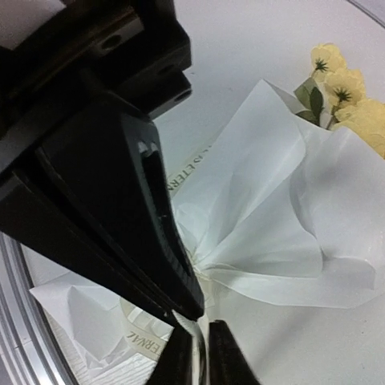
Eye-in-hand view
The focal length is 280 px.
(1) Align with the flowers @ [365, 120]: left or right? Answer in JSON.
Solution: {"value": "right"}
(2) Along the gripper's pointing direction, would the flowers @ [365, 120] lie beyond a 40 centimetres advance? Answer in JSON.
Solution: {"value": false}
